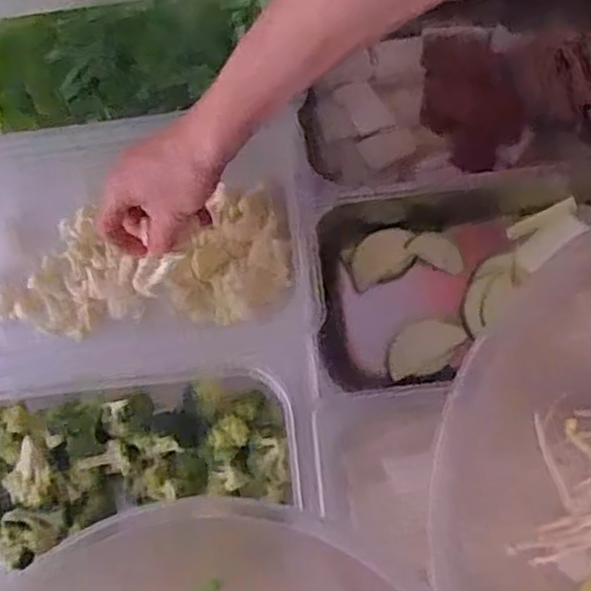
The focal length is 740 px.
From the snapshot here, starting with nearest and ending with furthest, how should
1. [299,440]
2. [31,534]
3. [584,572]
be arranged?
[584,572] → [299,440] → [31,534]

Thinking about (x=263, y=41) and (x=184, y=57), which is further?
(x=184, y=57)

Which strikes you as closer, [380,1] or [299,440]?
[380,1]

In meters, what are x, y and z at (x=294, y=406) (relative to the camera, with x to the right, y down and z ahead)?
(-0.001, 0.080, 0.539)

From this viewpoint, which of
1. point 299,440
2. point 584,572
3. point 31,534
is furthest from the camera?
point 31,534

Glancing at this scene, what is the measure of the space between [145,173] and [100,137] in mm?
125

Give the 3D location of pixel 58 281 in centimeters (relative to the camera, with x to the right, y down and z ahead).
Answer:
(-20.8, -1.3, 64.3)

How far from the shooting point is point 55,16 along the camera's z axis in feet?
2.154

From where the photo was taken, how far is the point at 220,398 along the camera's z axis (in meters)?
0.608

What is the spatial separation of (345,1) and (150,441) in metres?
0.358

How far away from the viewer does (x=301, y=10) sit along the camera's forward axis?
40.1 cm

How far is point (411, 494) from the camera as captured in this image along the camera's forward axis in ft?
1.877

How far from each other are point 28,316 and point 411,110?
37.7cm

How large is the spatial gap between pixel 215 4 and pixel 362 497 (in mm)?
443

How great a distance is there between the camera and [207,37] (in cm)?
65.4

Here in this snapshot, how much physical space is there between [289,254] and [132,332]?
0.147 meters

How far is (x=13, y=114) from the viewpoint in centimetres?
64.4

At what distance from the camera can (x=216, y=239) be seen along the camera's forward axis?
0.627 metres

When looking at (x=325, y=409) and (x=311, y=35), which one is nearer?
(x=311, y=35)

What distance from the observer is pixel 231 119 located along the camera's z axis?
45.2 centimetres

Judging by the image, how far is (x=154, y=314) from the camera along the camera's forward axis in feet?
2.053

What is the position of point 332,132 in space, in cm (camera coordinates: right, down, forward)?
(3.1, -14.0, 62.6)
